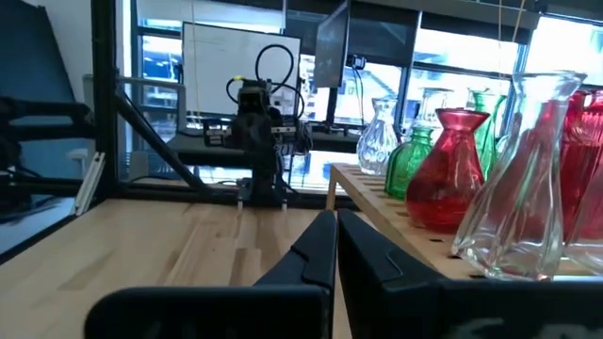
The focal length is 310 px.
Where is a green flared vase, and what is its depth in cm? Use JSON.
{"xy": [407, 156], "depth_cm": 34.4}
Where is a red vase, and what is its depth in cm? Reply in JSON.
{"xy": [447, 182], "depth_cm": 25.3}
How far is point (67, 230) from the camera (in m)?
0.54
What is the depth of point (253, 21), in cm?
322.3
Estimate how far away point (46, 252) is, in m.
0.47
